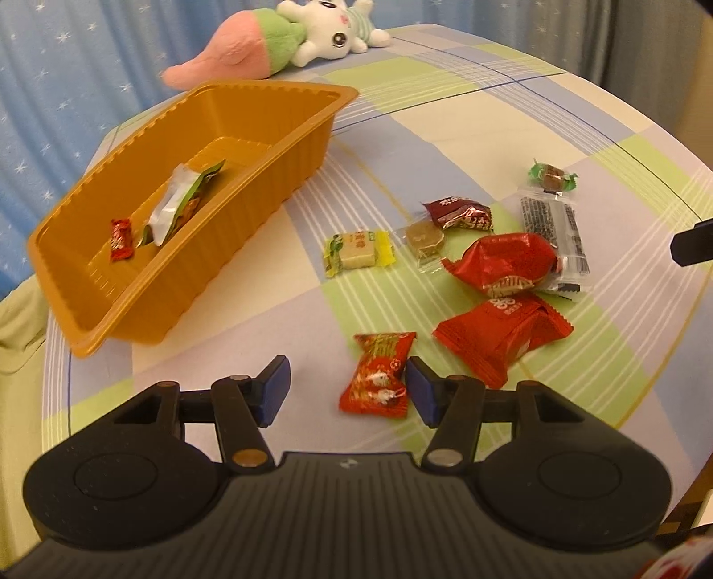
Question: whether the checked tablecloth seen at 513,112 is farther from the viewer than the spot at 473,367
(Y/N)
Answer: Y.

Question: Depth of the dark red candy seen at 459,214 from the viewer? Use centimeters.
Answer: 21.0 cm.

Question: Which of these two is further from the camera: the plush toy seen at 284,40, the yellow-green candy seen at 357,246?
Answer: The plush toy.

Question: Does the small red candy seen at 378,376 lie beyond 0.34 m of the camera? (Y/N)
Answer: N.

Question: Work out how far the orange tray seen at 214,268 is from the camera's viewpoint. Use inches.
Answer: 8.6 in.

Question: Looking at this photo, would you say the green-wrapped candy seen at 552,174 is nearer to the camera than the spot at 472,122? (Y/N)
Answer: Y.

